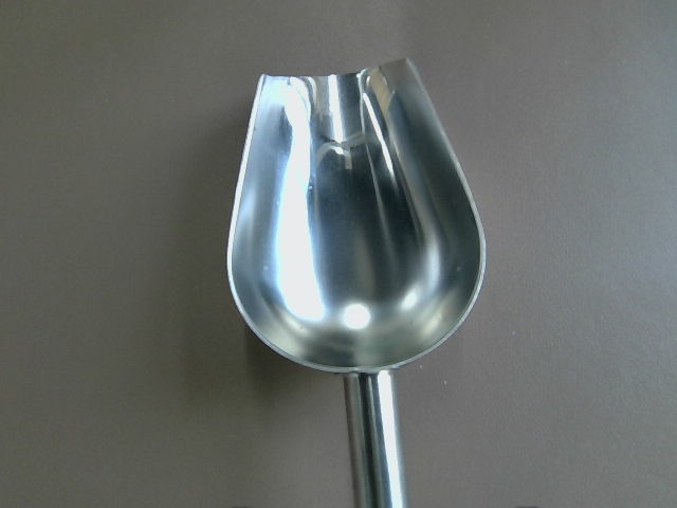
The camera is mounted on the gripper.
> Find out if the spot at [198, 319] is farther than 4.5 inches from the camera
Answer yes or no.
Yes.
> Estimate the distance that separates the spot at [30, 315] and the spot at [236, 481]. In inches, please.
4.9
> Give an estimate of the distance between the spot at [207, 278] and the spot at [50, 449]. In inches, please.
4.0
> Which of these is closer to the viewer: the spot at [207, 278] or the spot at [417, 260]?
spot at [417, 260]
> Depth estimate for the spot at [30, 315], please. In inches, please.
9.1
